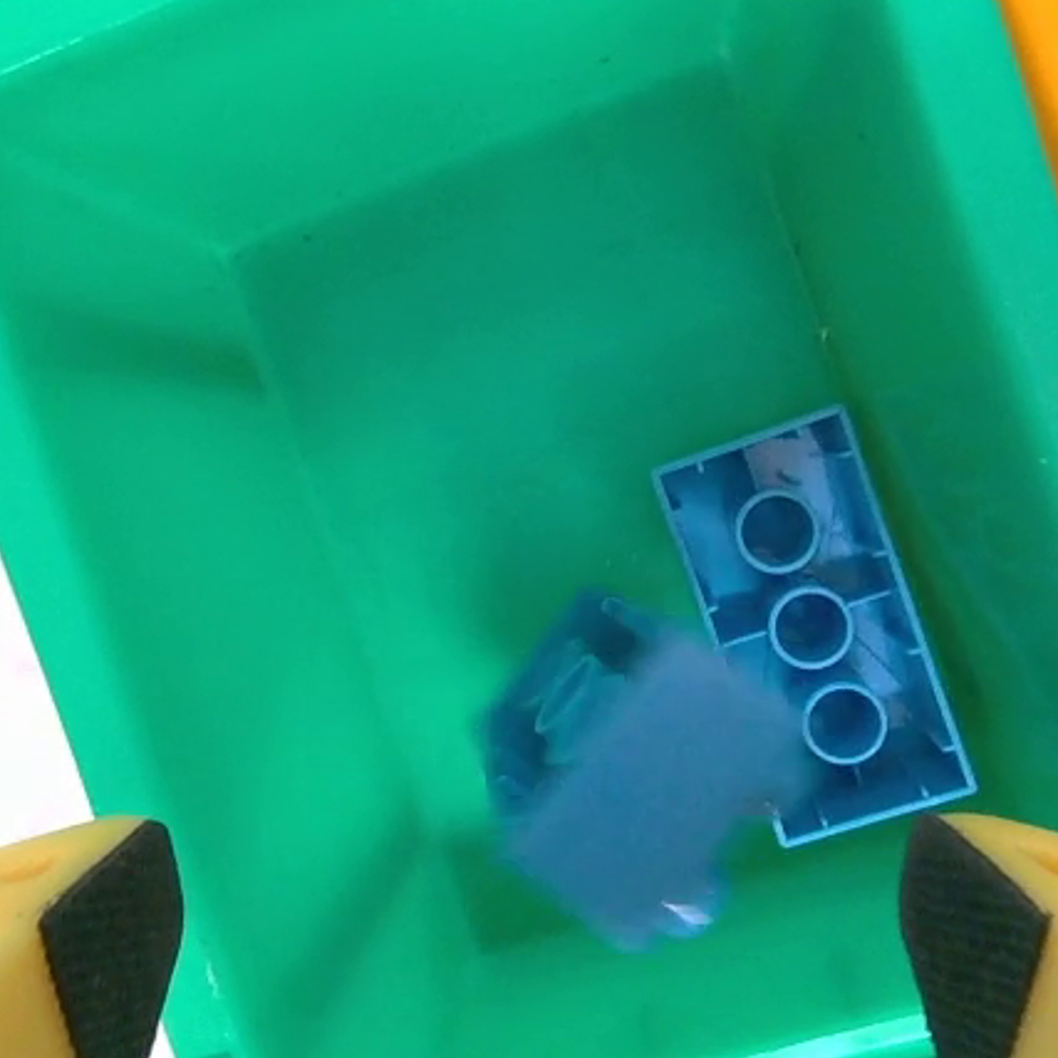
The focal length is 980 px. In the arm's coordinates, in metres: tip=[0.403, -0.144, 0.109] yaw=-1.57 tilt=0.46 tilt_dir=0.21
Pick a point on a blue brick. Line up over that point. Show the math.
Blue brick: at (816, 628)
Spot straight below the gripper: (574, 726)
Error right in the image ≈ 0.038 m
Error up in the image ≈ 0.014 m
Image right, in the arm's axes = (cos(yaw), sin(yaw)) = (cos(-1.57), sin(-1.57)) = (0.001, -1.000)
Image up, in the arm's axes = (-sin(yaw), cos(yaw)) = (1.000, 0.001)
Move = error right * image right + error up * image up = 0.038 * (0.001, -1.000) + 0.014 * (1.000, 0.001) = (0.014, -0.038) m
Target = tip + move = (0.403, -0.144) + (0.014, -0.038) = (0.417, -0.182) m
Length of the move = sqrt(0.014^2 + (-0.038)^2) = 0.040 m
Lined up before moving (within 0.02 m)? 0.040 >= 0.02, so no
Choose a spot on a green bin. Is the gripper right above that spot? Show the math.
Green bin: at (127, 276)
Spot straight below the gripper: (574, 726)
Error right in the image ≈ -0.063 m
Error up in the image ≈ 0.068 m
Image right, in the arm's axes = (cos(yaw), sin(yaw)) = (cos(-1.57), sin(-1.57)) = (0.001, -1.000)
Image up, in the arm's axes = (-sin(yaw), cos(yaw)) = (1.000, 0.001)
Move = error right * image right + error up * image up = -0.063 * (0.001, -1.000) + 0.068 * (1.000, 0.001) = (0.068, 0.063) m
Target = tip + move = (0.403, -0.144) + (0.068, 0.063) = (0.471, -0.081) m
Length of the move = sqrt(0.068^2 + 0.063^2) = 0.093 m
Lined up (within 0.02 m)? 0.093 >= 0.02, so no
